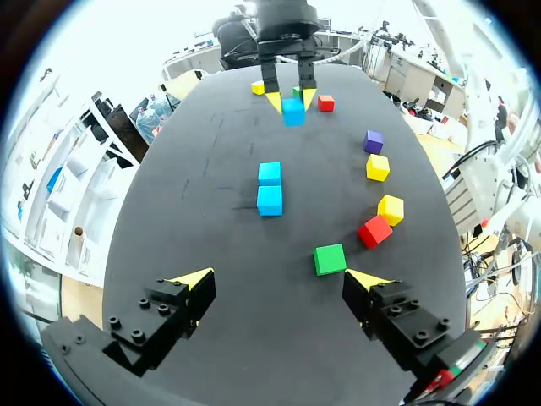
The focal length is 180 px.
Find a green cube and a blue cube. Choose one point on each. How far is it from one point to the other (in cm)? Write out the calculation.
Green cube: pixel (330, 258), depth ≈ 18.5 cm
Blue cube: pixel (269, 194), depth ≈ 23.1 cm
Offset across the image ≈ 10.0 cm
Depth offset = 23.1 - 18.5 = 4.6 cm
Distance = sqrt(offset across the image^2 + depth offset^2) = sqrt(10.0^2 + 4.6^2) = 11.0 cm
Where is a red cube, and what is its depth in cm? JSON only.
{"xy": [376, 228], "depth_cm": 19.4}
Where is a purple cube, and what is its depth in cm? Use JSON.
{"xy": [374, 139], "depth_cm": 26.5}
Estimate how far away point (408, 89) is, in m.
1.163
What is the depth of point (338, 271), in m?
0.182
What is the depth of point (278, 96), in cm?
21.5
